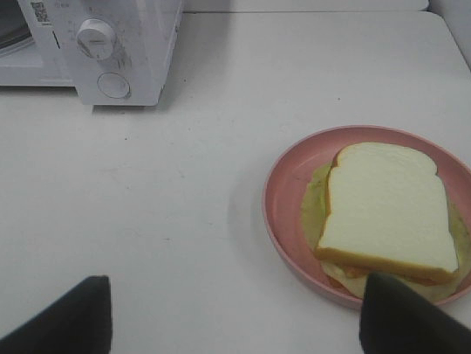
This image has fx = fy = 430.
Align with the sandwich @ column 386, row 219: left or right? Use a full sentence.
Relative to my fingers, the sandwich @ column 386, row 219 is on my right.
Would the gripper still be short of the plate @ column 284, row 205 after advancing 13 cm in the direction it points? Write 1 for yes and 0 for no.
1
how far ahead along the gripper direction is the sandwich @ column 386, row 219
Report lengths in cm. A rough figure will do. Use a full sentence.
The forward distance from the fingertips along the gripper's axis to the sandwich @ column 386, row 219 is 23 cm.
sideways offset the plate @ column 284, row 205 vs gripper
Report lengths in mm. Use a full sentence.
The lateral move that lines the hand up with the plate @ column 284, row 205 is 54 mm to the right.
